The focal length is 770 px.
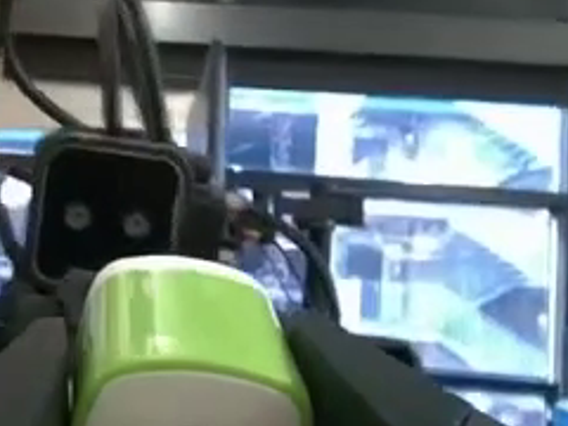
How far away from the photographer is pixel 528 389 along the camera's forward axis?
3565 mm

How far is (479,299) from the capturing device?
3595 millimetres

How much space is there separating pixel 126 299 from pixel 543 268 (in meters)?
3.74

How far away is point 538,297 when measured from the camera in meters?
3.63

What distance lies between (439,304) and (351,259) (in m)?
0.42

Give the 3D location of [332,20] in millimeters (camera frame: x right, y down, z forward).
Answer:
(189, -826, 3386)

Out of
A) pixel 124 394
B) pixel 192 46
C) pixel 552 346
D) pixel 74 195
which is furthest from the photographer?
pixel 552 346

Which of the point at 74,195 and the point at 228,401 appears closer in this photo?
the point at 228,401

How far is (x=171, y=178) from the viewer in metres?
0.22

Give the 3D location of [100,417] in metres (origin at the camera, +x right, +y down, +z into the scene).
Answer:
(-0.020, 0.023, 0.082)

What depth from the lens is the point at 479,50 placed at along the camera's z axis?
3.49 metres

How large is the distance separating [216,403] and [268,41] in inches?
130.99

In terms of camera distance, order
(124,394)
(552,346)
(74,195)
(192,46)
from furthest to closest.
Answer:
(552,346), (192,46), (74,195), (124,394)

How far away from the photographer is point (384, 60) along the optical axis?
3584mm

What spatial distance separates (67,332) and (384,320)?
3.48 metres

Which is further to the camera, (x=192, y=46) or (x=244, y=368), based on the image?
(x=192, y=46)

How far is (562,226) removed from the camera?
3.66m

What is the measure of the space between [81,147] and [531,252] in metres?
3.62

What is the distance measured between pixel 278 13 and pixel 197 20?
347mm

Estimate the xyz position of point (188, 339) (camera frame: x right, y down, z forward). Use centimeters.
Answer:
(-1.1, 1.4, 8.7)

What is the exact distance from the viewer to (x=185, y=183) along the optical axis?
0.22 metres

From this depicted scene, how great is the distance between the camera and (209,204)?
8.70 inches
